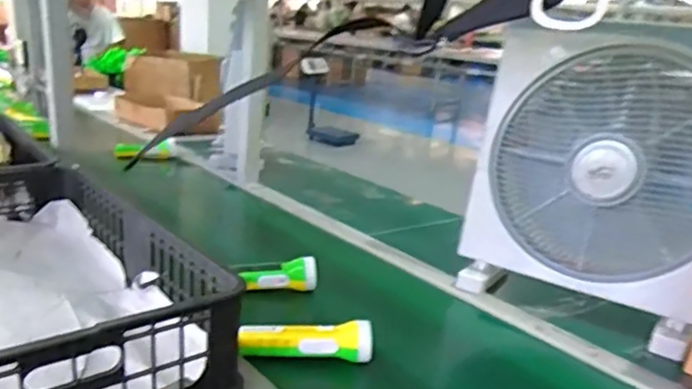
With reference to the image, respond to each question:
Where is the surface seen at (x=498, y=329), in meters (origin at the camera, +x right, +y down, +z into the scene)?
(0.262, 0.241, 1.105)

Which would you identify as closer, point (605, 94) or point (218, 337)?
point (218, 337)

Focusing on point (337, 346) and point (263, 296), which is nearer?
point (337, 346)

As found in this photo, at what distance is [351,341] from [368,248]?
434 millimetres

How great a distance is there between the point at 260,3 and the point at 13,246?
2.626ft

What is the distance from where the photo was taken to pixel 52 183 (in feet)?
3.555

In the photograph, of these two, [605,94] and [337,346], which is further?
[605,94]

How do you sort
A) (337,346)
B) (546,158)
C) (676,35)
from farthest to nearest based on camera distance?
(546,158)
(676,35)
(337,346)

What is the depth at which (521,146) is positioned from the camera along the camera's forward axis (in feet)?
3.372

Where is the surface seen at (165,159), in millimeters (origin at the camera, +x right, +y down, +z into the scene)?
(-535, -99, 1779)

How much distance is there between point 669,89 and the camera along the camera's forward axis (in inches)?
35.91

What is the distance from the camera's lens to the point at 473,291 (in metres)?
1.053

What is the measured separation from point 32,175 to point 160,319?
2.071 ft

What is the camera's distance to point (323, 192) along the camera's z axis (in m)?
1.587

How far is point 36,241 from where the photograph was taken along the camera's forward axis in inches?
40.51

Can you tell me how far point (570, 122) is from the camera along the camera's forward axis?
0.985m

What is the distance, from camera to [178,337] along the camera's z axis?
61.8 centimetres

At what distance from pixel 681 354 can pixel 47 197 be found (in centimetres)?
103.5

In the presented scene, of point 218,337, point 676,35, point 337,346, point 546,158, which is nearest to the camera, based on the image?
point 218,337

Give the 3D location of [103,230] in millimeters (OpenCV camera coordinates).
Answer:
(-416, 62, 1011)

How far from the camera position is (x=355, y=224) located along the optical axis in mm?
1431

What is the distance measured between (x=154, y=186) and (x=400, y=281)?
838 millimetres

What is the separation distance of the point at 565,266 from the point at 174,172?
46.99 inches
